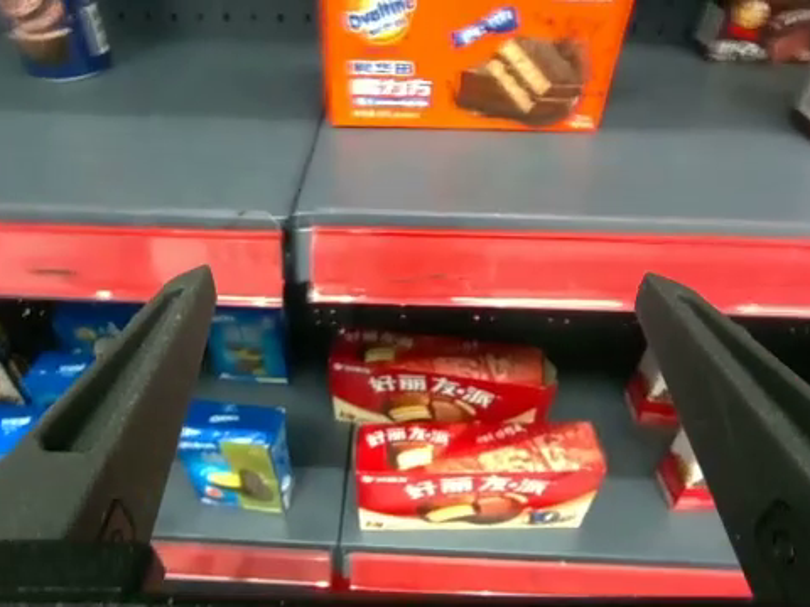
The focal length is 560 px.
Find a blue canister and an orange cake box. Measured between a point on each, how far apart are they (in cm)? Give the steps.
Blue canister: at (53, 26), depth ≈ 40.5 cm
Orange cake box: at (469, 64), depth ≈ 34.6 cm
Offset across the image ≈ 29.9 cm
Depth offset = 40.5 - 34.6 = 5.9 cm
Straight-line distance = sqrt(offset across the image^2 + depth offset^2) = sqrt(29.9^2 + 5.9^2) = 30.5 cm
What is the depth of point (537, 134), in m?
0.37
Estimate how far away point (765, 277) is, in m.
0.31
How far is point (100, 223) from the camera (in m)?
0.30
